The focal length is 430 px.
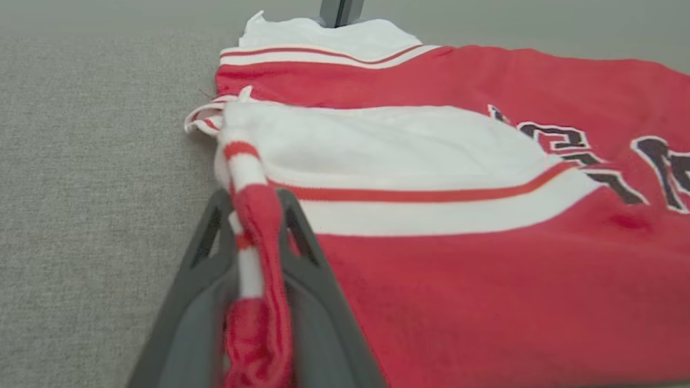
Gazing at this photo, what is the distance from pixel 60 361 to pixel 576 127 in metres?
0.27

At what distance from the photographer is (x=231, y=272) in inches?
3.11

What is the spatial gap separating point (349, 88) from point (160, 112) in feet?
0.34

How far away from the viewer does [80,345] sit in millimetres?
120

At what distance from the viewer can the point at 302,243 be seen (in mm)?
90

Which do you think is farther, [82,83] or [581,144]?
[581,144]

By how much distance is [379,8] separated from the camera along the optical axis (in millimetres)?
654

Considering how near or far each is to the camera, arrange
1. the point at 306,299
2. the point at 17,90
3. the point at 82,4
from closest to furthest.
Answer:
the point at 306,299 < the point at 17,90 < the point at 82,4

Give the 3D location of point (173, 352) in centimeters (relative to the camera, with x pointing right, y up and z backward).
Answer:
(-2.5, -2.4, -6.2)

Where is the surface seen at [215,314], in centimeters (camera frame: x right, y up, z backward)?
(-2.1, -2.0, -7.0)

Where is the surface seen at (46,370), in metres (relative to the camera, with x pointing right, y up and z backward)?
(-0.086, -0.052, -0.113)

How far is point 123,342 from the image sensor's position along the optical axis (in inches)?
4.88

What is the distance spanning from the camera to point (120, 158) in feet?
0.58

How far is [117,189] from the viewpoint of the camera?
0.535 ft

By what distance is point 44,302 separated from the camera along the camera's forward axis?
12.5cm

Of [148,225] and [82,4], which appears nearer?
[148,225]

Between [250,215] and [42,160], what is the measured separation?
0.13 m

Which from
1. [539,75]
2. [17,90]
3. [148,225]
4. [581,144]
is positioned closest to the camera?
[148,225]

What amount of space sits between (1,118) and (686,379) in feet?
0.98

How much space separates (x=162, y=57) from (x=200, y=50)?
28 millimetres

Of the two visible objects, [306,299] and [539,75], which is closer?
[306,299]

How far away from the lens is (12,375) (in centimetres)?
11.0
